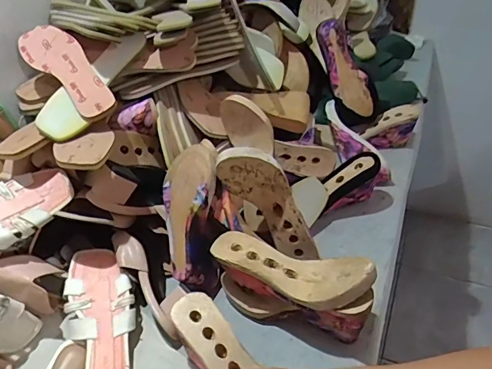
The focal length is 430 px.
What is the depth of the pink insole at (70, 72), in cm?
71.7
